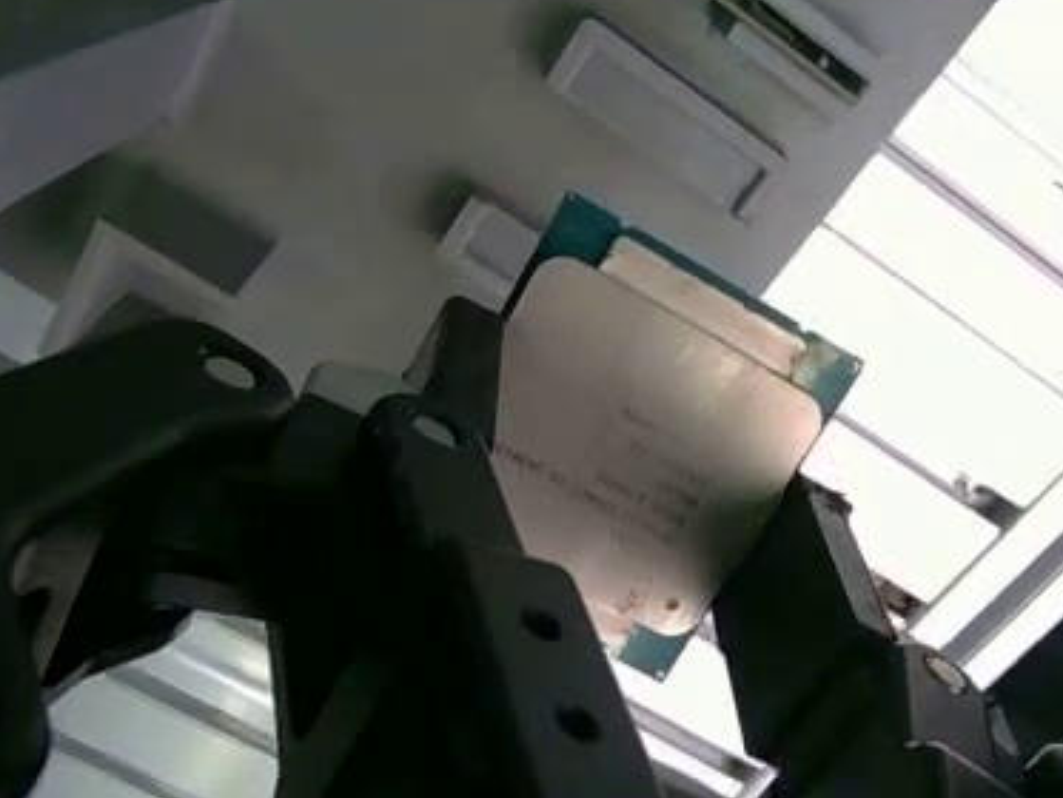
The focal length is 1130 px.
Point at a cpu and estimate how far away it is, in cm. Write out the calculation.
Pixel: (665, 434)
Endpoints: (497, 364), (763, 524)
Span in pixels = sqrt((763 - 497)^2 + (524 - 364)^2) = 310 px
Actual span: about 4.0 cm
Depth = focal length * actual span / span in pixels = 1130 * 4.0 / 310 = 14.6 cm
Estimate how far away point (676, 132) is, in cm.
25.4
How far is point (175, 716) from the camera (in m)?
0.364
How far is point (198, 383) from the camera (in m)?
0.100
